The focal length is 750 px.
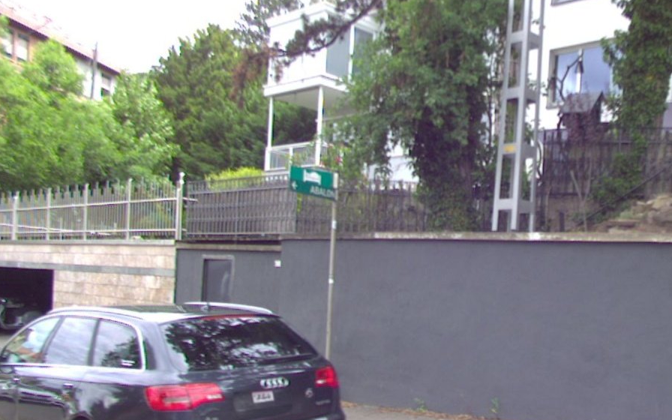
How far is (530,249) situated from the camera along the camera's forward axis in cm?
756

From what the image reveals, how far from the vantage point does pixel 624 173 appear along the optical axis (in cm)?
1066

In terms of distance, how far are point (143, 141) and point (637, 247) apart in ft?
107

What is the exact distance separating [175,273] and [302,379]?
10.6m

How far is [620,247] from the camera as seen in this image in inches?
266

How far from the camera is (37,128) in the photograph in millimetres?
35721

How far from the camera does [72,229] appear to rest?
63.4ft

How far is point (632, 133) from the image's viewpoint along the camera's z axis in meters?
10.6

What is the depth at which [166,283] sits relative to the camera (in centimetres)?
1537

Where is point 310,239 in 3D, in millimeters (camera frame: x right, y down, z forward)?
(-308, 400, 10339)

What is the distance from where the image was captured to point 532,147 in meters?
8.62

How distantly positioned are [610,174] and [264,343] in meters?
6.78

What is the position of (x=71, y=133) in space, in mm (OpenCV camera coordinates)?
(-10867, -2972, 34571)

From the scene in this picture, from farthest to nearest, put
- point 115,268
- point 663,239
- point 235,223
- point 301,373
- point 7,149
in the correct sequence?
point 7,149 → point 115,268 → point 235,223 → point 663,239 → point 301,373

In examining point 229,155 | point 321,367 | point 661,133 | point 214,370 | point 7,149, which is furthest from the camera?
point 229,155

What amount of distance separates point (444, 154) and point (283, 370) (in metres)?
5.50

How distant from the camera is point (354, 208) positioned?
1280 centimetres

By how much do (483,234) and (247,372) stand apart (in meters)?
3.47

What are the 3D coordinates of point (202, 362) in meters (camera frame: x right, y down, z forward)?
(-0.83, 0.95, 4.92)

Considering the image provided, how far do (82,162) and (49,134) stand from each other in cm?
308

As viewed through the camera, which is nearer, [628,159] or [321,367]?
[321,367]

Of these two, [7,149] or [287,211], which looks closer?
[287,211]

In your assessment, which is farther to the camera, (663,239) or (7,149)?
(7,149)
